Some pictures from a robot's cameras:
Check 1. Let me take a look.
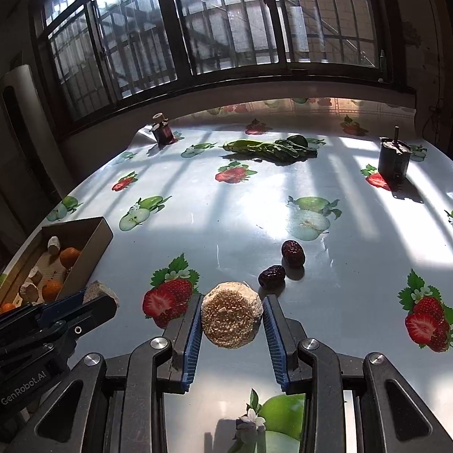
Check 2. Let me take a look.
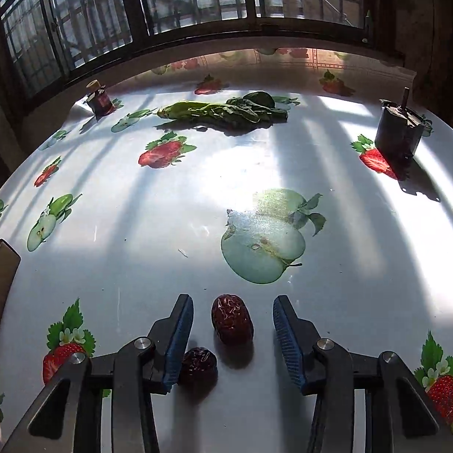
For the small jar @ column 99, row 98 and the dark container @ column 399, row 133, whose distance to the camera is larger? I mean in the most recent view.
The small jar.

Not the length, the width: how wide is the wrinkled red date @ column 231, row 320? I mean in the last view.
Approximately 2.1 centimeters.

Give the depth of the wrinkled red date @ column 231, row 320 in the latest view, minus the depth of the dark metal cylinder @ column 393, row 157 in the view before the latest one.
-16.9 centimeters.

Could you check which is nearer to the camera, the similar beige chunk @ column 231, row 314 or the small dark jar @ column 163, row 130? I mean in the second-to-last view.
The similar beige chunk.

